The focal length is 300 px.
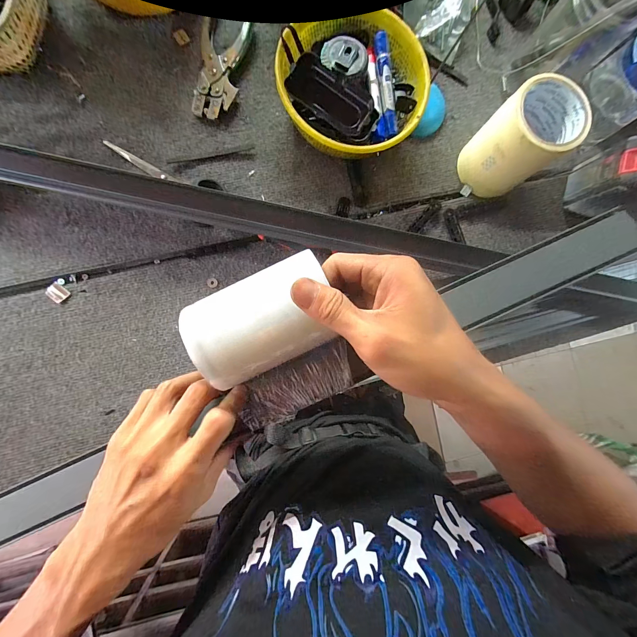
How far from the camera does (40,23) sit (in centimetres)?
37.2

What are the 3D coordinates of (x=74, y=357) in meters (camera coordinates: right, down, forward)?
(-0.321, 0.051, 0.399)

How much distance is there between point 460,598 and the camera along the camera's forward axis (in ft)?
0.624

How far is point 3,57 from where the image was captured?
13.94 inches

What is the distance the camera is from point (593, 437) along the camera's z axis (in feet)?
4.849

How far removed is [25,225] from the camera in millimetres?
392

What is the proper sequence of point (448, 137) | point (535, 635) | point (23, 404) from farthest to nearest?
point (448, 137) > point (23, 404) > point (535, 635)

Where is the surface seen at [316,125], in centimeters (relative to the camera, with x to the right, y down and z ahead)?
(-0.3, -24.2, 38.1)

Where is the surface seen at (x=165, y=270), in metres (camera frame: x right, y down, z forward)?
(-0.209, -0.065, 0.413)

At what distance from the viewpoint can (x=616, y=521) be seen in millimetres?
226

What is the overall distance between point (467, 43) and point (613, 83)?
7.94 inches

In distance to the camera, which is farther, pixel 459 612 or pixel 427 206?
pixel 427 206

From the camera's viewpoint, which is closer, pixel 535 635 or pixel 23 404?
pixel 535 635

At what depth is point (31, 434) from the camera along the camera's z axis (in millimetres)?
390

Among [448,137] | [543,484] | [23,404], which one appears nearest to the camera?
[543,484]

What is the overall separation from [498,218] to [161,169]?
1.598 ft

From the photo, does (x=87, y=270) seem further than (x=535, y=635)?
Yes

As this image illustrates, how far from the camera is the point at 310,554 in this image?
0.233 metres

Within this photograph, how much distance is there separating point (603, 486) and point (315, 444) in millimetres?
258

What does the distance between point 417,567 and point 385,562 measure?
0.021 metres

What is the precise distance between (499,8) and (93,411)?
0.810m

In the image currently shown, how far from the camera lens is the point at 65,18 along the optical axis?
0.401m

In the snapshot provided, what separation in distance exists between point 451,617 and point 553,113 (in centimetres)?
50.9
